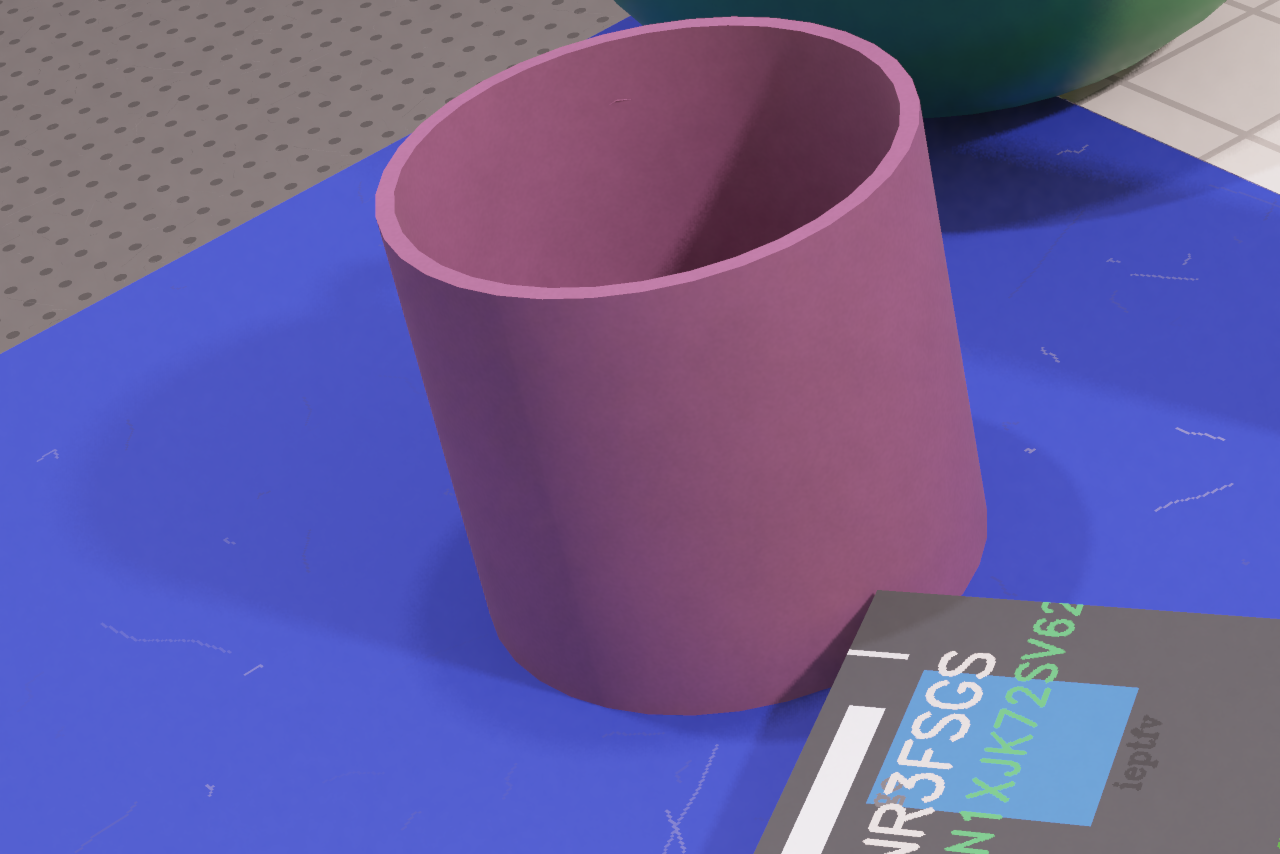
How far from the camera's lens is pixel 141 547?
534mm

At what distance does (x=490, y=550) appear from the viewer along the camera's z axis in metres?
0.468

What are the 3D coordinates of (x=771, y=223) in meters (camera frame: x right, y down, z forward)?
(0.023, -0.035, 0.504)

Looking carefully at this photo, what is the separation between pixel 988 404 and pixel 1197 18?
0.110 metres

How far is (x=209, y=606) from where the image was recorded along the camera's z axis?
20.23 inches

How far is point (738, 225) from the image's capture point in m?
0.506

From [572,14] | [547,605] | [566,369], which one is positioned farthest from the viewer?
[572,14]

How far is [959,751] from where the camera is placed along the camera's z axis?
42.1 centimetres

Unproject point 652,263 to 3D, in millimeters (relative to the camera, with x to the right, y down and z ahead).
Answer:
(2, -29, 511)

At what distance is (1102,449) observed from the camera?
1.639ft

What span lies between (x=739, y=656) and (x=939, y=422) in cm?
4.8

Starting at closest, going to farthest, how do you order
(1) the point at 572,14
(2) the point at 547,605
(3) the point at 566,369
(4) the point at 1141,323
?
(3) the point at 566,369, (2) the point at 547,605, (4) the point at 1141,323, (1) the point at 572,14

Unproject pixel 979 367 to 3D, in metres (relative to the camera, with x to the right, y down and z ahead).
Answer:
(0.061, -0.011, 0.528)

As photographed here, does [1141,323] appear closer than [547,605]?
No

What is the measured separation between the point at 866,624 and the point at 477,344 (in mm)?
74

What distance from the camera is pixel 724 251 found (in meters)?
0.510

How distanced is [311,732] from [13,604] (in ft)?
0.257

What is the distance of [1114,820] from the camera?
40.3 cm

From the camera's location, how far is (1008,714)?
1.396 feet

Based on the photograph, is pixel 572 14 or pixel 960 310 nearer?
pixel 960 310

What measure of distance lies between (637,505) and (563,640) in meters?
0.035

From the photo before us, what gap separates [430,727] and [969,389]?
119 mm
